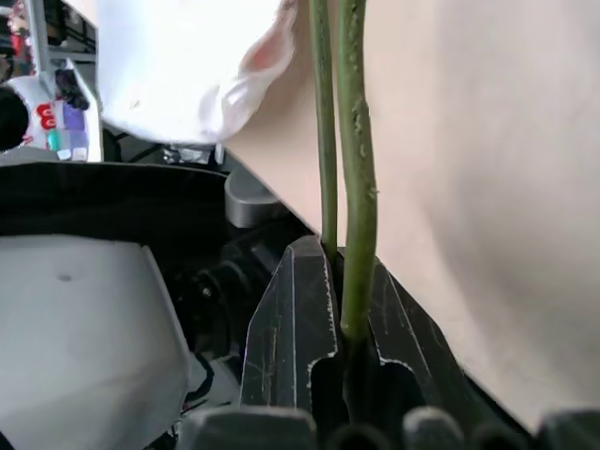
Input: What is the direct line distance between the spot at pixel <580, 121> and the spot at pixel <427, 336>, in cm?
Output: approximately 6.8 centimeters
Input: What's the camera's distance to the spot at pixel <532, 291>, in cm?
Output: approximately 10.6 centimeters
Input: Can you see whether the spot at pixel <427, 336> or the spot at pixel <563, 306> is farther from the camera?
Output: the spot at pixel <563, 306>
